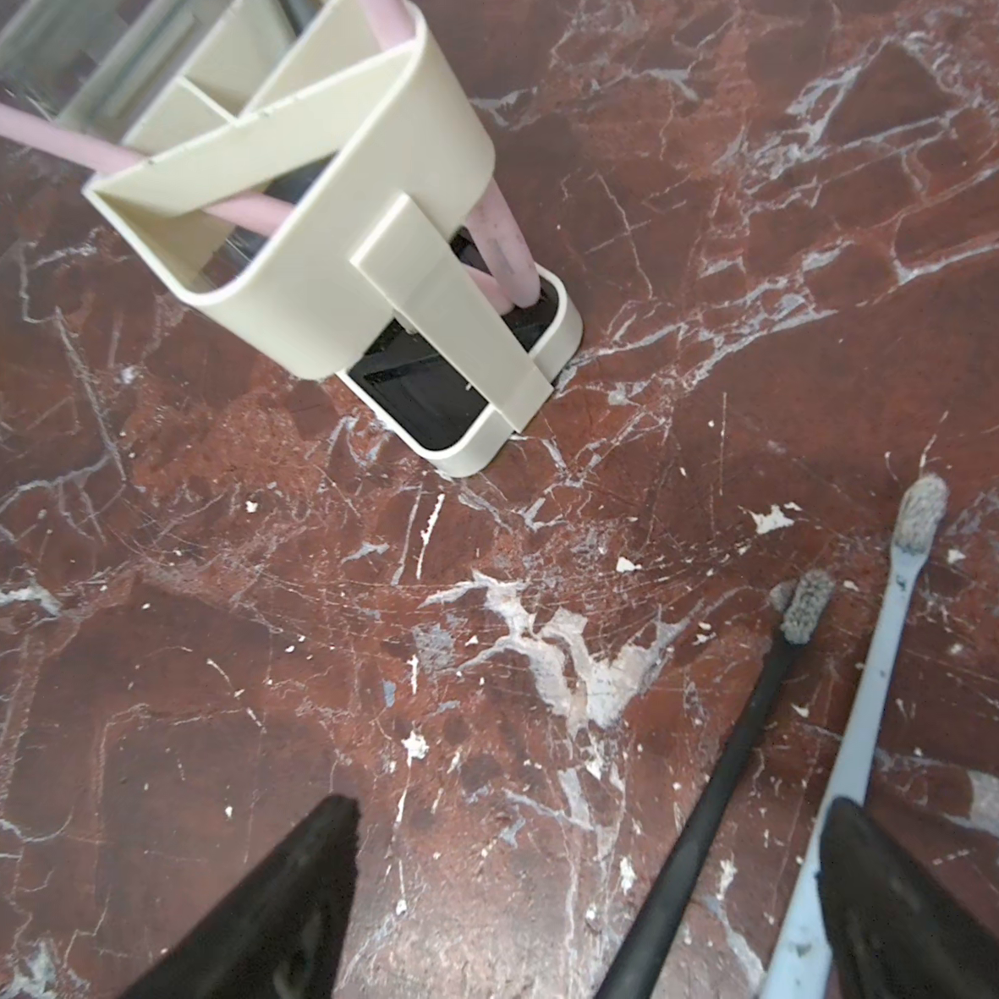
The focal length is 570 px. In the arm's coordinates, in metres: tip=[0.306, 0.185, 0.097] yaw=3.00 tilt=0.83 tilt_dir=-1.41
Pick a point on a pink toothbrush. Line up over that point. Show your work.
Pink toothbrush: pixel (57, 140)
Where the gripper would land: (673, 765)
Gap right in the picture ~ -0.122 m
Gap up in the picture ~ 0.136 m
Picture right, in the arm's axes = (cos(yaw), sin(yaw)) = (cos(3.00), sin(3.00)) = (-0.990, 0.141)
Picture up, in the arm's axes = (-sin(yaw), cos(yaw)) = (-0.141, -0.990)
Move = gap right * picture right + gap up * picture up = -0.122 * (-0.990, 0.141) + 0.136 * (-0.141, -0.990) = (0.102, -0.152) m
Goal = tip + move = (0.306, 0.185) + (0.102, -0.152) = (0.408, 0.033) m
Length of the move = sqrt(0.102**2 + (-0.152)**2) = 0.183 m
Lined up already (within 0.02 m)? 0.183 >= 0.02, so no
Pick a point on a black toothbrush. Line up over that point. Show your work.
Black toothbrush: pixel (638, 962)
Where the gripper would land: (673, 765)
Gap right in the picture ~ -0.010 m
Gap up in the picture ~ -0.047 m
Picture right, in the arm's axes = (cos(yaw), sin(yaw)) = (cos(3.00), sin(3.00)) = (-0.990, 0.141)
Picture up, in the arm's axes = (-sin(yaw), cos(yaw)) = (-0.141, -0.990)
Move = gap right * picture right + gap up * picture up = -0.010 * (-0.990, 0.141) + (-0.047) * (-0.141, -0.990) = (0.017, 0.045) m
Goal = tip + move = (0.306, 0.185) + (0.017, 0.045) = (0.323, 0.230) m
Length of the move = sqrt(0.017**2 + 0.045**2) = 0.048 m
Lined up already (within 0.02 m)? 0.048 >= 0.02, so no
